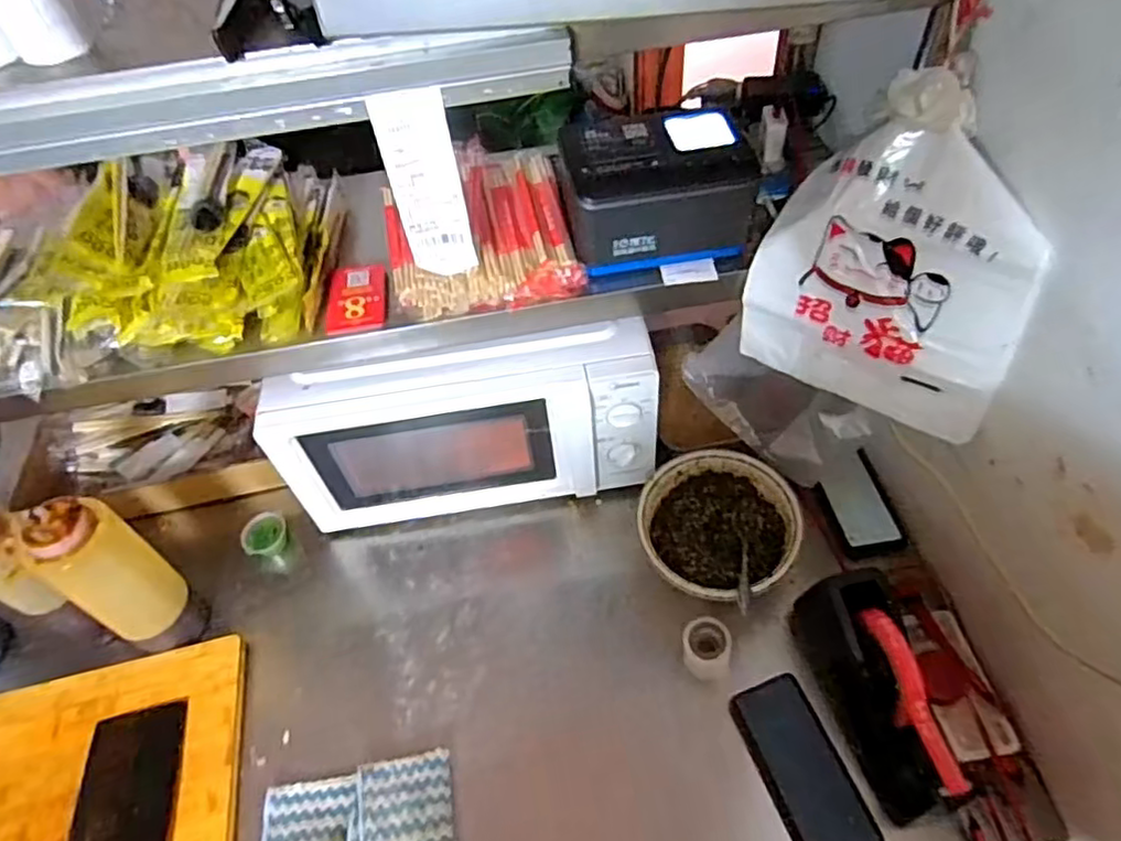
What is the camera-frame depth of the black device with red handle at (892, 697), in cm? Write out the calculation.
Opposite edges: (824, 578), (922, 818)
Real size across the line of sight ~ 25.6 cm
Size in pixels = sqrt((922 - 824)**2 + (818 - 578)**2) = 259 px
Focal length ~ 700 px
Depth = focal length * real size / size in pixels = 700 * 25.6 / 259 = 69.2 cm
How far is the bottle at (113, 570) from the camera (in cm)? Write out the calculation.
Opposite edges: (32, 508), (175, 627)
Real size across the line of sight ~ 18.9 cm
Size in pixels = sqrt((175 - 32)**2 + (627 - 508)**2) = 186 px
Depth = focal length * real size / size in pixels = 700 * 18.9 / 186 = 71.1 cm
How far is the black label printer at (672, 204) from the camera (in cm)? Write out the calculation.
Opposite edges: (562, 182), (761, 182)
Real size across the line of sight ~ 21.0 cm
Size in pixels = 761 - 562 = 199 px
Depth = focal length * real size / size in pixels = 700 * 21.0 / 199 = 73.9 cm
